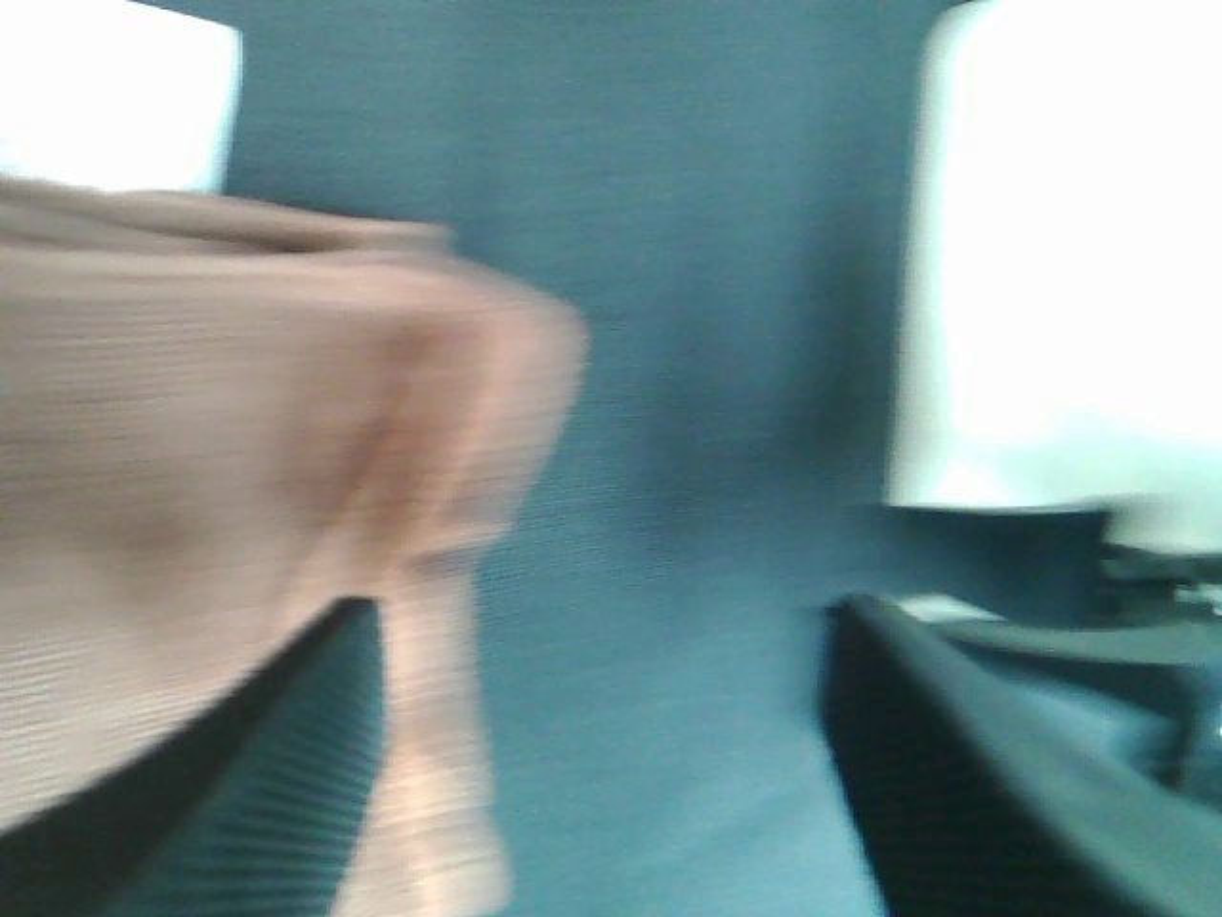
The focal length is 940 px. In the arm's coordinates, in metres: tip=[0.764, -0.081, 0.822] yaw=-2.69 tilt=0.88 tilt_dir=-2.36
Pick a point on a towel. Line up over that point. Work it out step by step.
Towel: pixel (231, 480)
Going straight down, the gripper lands at: (248, 548)
Offset right in the picture ≈ -0.003 m
Offset up in the picture ≈ 0.012 m
Picture right, in the arm's axes = (cos(yaw), sin(yaw)) = (cos(-2.69), sin(-2.69)) = (-0.900, -0.436)
Picture up, in the arm's axes = (-sin(yaw), cos(yaw)) = (0.436, -0.900)
Move = offset right · picture right + offset up · picture up = -0.003 · (-0.900, -0.436) + 0.012 · (0.436, -0.900) = (0.008, -0.009) m
Goal = tip + move = (0.764, -0.081) + (0.008, -0.009) = (0.772, -0.090) m
Length of the move = √(0.008² + (-0.009)²) = 0.012 m
Lined up before the move (within 0.02 m)? 0.012 < 0.02, so yes
